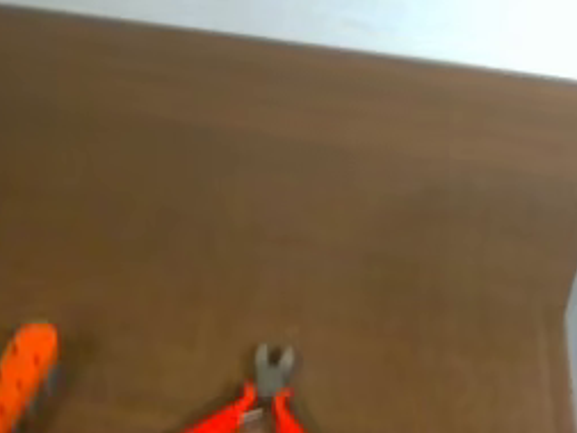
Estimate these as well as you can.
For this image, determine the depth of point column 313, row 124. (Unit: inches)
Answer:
Roughly 21.5 inches from the viewpoint.
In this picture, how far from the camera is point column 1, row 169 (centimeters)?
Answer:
About 47.8 centimeters from the camera.
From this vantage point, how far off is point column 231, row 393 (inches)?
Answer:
I'd say 14.0 inches.
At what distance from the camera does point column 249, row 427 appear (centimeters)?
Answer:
Maybe 34.3 centimeters.
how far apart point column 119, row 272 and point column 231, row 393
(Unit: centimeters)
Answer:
Close to 10.2 centimeters.
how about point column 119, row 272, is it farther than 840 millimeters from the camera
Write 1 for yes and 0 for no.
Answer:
0
